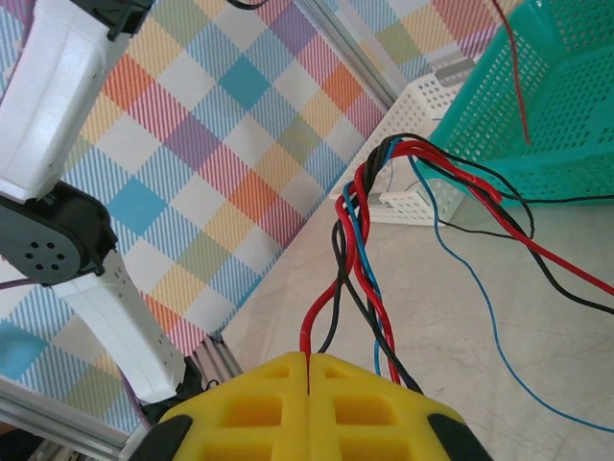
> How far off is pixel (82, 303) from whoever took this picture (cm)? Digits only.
39.4
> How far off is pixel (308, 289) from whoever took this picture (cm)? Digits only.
66.8
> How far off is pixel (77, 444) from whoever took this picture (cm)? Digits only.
73.6
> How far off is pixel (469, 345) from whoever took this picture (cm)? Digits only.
38.0
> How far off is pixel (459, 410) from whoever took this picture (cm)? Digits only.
34.6
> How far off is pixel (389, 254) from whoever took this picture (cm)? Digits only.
56.7
